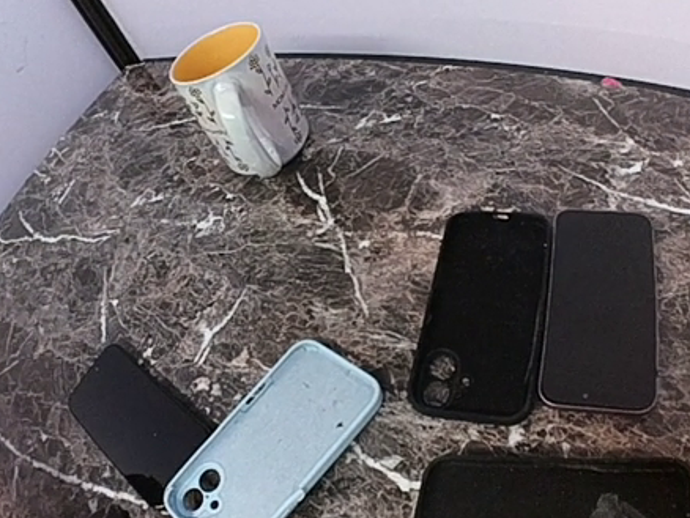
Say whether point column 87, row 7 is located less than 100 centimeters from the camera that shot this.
Yes
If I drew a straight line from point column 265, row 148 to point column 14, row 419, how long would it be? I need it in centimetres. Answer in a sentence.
Going straight from point column 265, row 148 to point column 14, row 419 covers 34.0 centimeters.
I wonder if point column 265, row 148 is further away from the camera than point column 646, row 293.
Yes
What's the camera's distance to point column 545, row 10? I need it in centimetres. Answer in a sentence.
The range from the camera to point column 545, row 10 is 43.6 centimeters.
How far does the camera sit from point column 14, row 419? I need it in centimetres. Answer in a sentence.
By my estimate, point column 14, row 419 is 42.4 centimeters from the camera.
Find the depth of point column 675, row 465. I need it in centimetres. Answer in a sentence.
In this image, the depth of point column 675, row 465 is roughly 23.1 centimeters.
